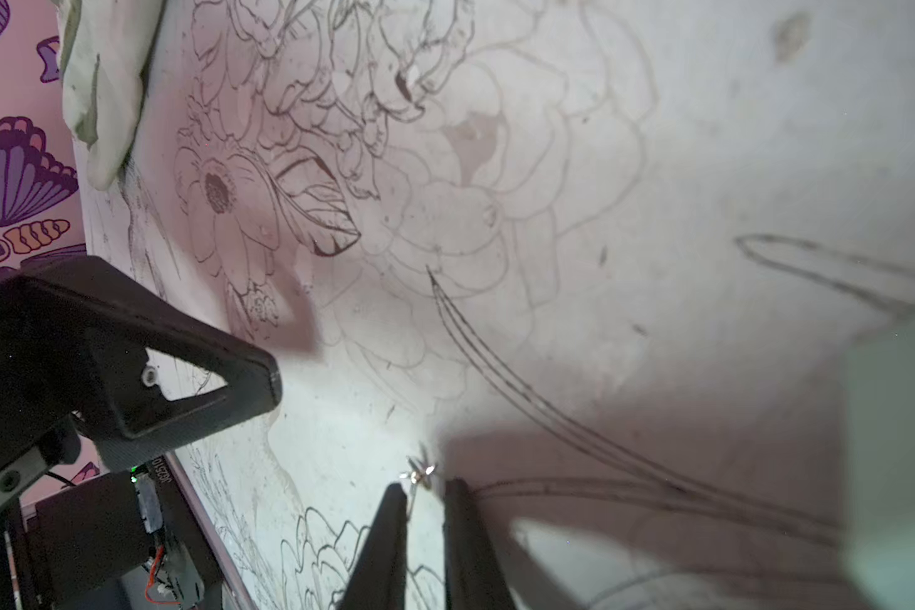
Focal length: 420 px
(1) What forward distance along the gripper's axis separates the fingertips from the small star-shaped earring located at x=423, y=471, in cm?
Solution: 1.0
